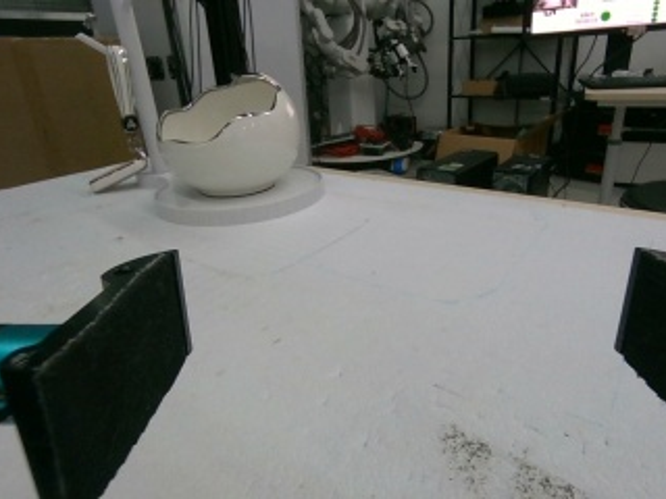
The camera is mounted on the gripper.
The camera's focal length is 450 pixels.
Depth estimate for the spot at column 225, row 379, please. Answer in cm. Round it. Approximately 21 centimetres.
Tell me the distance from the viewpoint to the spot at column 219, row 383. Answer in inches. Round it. Close to 8 inches.
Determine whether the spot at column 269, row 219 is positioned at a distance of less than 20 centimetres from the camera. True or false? False
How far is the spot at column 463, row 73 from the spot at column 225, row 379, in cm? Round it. Around 327 centimetres, point to point.
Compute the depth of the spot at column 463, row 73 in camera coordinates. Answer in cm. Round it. That's 307 centimetres.
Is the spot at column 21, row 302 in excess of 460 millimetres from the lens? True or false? False
